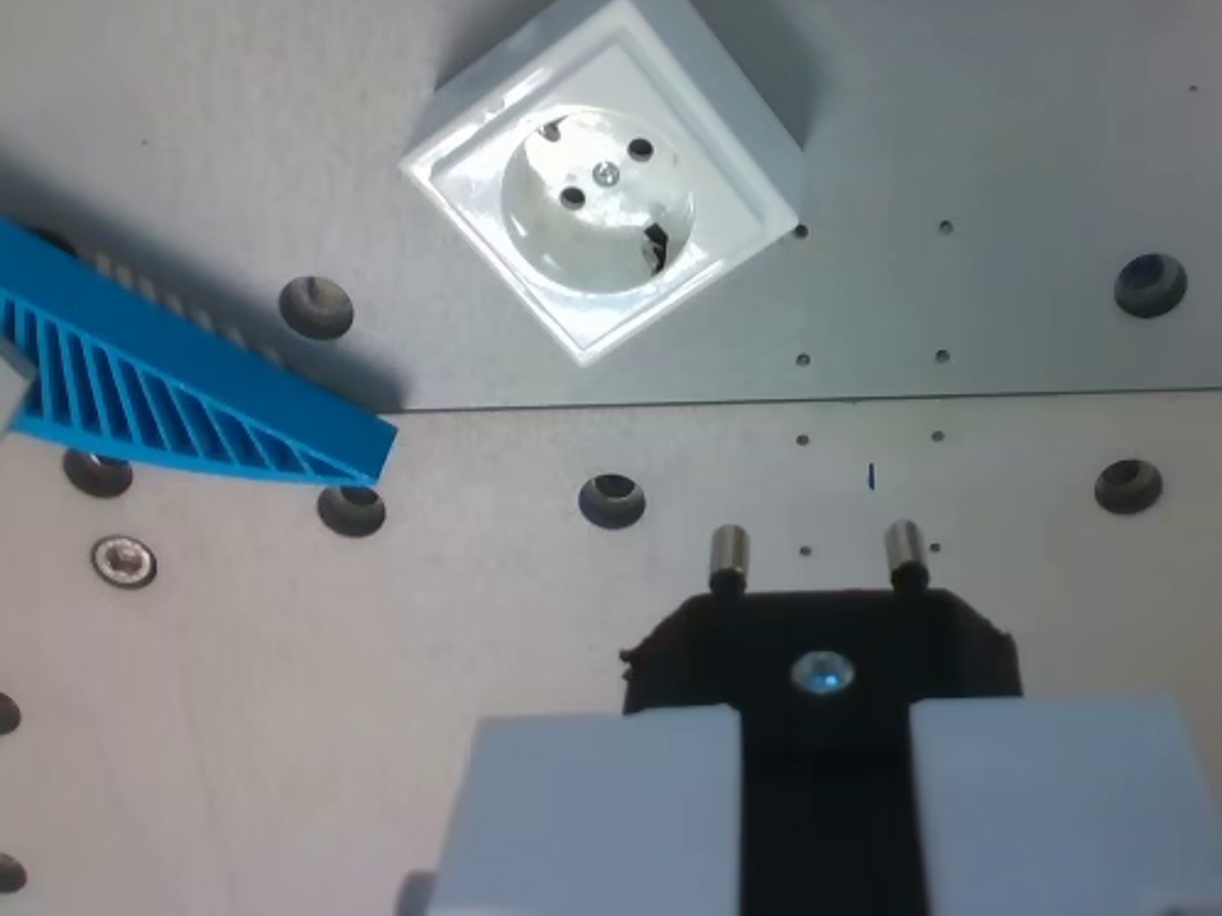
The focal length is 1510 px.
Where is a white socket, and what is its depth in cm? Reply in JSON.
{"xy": [606, 157], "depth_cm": 32.3}
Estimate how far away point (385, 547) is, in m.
0.41
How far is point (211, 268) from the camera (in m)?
0.37
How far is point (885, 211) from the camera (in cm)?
36.6
